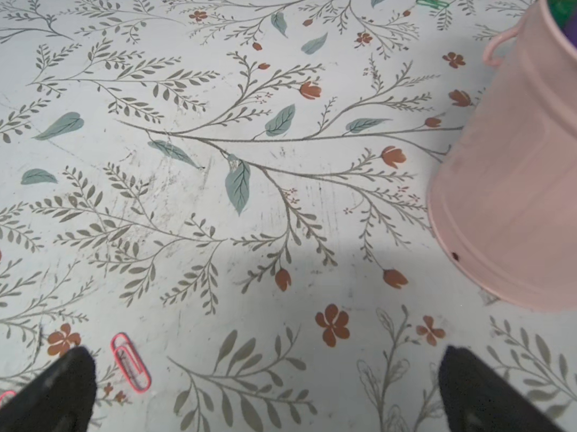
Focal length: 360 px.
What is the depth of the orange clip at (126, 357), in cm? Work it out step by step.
Real size ≈ 2.7 cm
Opposite edges: (115, 336), (145, 390)
Apparent size = √((145 − 115)² + (390 − 336)²) = 62 px
Distance from the camera = focal length × real size ÷ apparent size = 360 × 2.7 ÷ 62 = 15.7 cm
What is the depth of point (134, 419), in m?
0.151
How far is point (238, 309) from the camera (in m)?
0.177
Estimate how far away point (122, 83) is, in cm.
26.5
